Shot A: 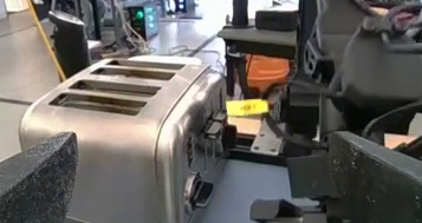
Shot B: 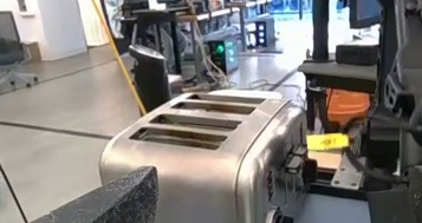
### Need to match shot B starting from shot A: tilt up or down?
Up.

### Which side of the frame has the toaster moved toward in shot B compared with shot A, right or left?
Right.

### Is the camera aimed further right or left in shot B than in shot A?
Left.

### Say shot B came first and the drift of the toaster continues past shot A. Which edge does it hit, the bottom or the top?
The top.

